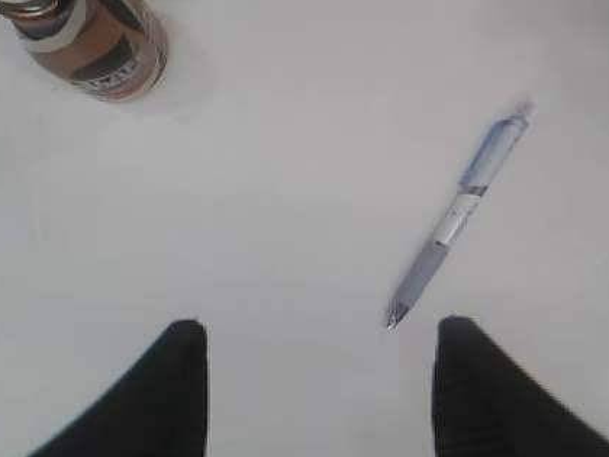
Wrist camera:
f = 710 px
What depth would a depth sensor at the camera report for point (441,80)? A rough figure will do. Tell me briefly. Roughly 40 centimeters from the viewpoint.
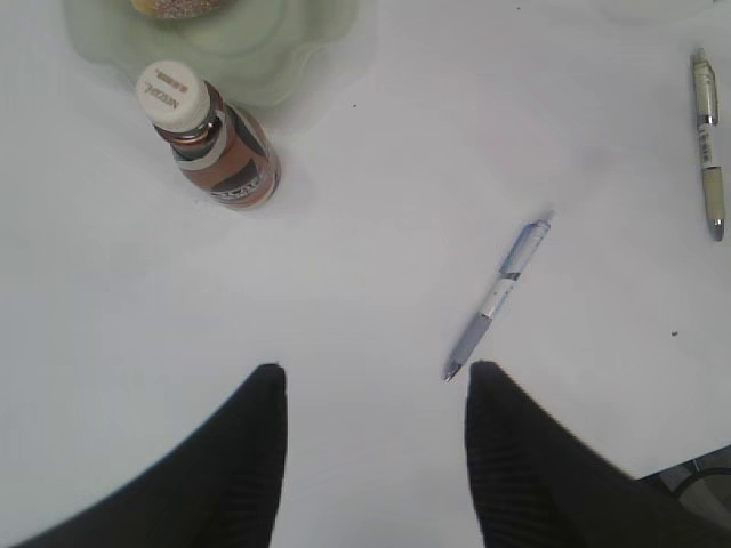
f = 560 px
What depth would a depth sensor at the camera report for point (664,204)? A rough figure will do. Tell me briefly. Roughly 43 centimeters from the viewpoint.
